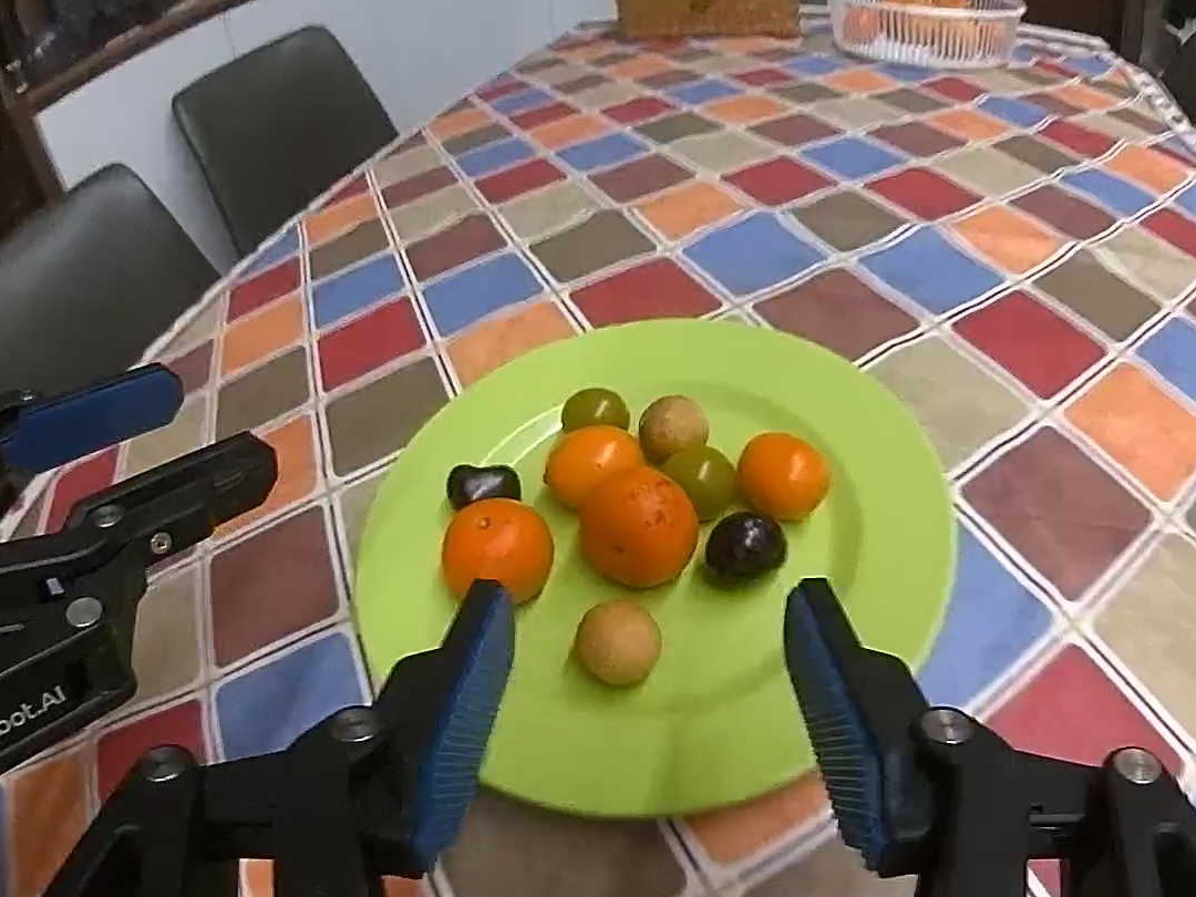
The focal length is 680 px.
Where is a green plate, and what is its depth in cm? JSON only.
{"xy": [895, 524], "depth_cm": 22.8}
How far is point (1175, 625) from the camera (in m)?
0.190
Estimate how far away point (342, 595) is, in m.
0.255
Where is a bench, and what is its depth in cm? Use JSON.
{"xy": [1028, 269], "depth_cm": 35.8}
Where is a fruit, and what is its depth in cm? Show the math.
Pixel: (640, 524)
Opposite edges: (589, 493), (686, 565)
Apparent size = sqrt((686 - 589)^2 + (565 - 493)^2) = 121 px
Actual size: about 4.0 cm
Depth = focal length * actual size / apparent size = 680 * 4.0 / 121 = 22.5 cm
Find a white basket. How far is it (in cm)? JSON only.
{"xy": [928, 20], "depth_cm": 64.7}
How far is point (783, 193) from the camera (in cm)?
45.4
